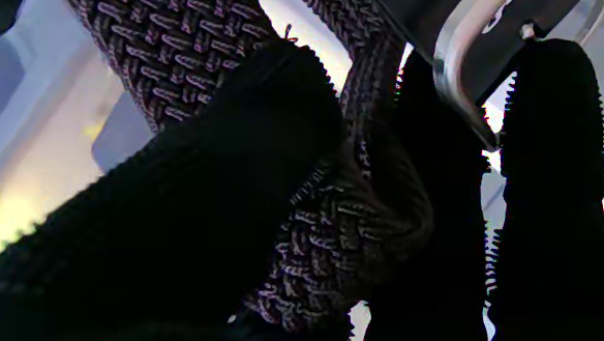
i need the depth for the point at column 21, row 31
0.963 meters.
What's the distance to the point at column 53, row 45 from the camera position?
0.886 meters.
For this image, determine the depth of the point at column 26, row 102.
0.885 meters.
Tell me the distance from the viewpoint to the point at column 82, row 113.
0.780 meters.
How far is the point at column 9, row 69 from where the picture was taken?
0.949 meters.
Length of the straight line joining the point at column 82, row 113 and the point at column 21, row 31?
0.276 meters.
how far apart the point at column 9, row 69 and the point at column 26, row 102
0.099 meters.
